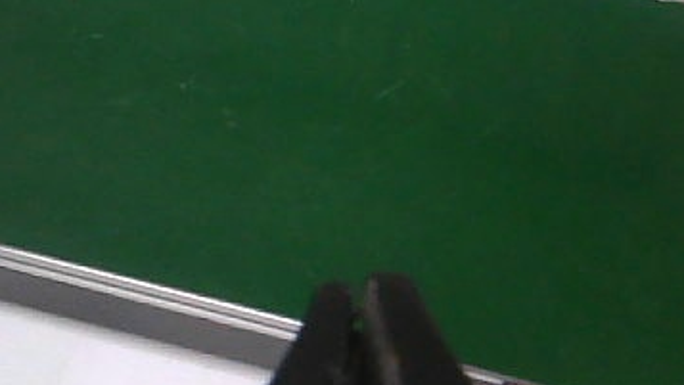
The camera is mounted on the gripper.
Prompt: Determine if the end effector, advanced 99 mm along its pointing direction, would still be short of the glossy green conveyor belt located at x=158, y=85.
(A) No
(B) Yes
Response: (B)

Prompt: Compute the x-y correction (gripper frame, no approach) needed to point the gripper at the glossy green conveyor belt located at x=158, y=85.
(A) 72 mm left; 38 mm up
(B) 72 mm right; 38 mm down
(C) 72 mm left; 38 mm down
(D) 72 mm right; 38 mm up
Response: (C)

